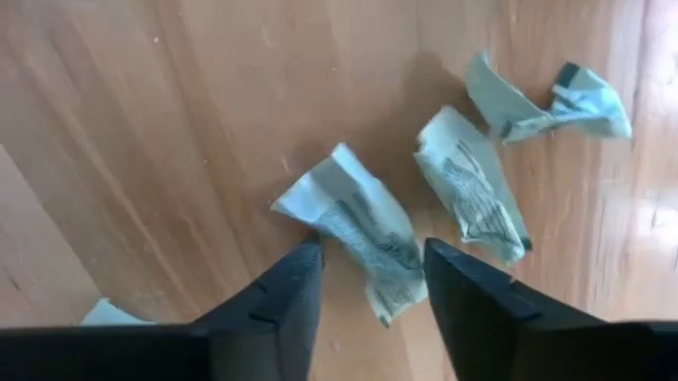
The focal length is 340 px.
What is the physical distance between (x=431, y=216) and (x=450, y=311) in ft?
0.104

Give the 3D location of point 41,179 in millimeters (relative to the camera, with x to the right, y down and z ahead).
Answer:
(-80, -3, 89)

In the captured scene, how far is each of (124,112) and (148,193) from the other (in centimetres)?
2.2

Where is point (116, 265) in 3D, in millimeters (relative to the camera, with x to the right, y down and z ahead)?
(-69, 22, 102)

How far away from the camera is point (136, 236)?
9.9cm

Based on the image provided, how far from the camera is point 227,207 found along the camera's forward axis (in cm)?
10.1

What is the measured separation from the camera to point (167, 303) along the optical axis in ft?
0.359

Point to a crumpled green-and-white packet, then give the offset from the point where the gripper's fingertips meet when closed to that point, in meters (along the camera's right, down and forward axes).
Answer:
(360, 229), offset (-0.007, -0.008, -0.011)

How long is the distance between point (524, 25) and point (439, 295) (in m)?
0.079

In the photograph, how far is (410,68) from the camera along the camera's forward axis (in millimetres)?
95

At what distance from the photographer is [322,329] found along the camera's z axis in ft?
0.409

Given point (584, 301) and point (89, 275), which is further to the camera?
point (584, 301)

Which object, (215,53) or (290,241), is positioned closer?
(215,53)

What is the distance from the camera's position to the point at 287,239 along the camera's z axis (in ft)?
0.356

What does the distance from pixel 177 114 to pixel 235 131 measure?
0.015 m

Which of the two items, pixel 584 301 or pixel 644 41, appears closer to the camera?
pixel 644 41

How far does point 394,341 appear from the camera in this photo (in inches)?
5.23

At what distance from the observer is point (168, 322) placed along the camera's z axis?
0.112 meters
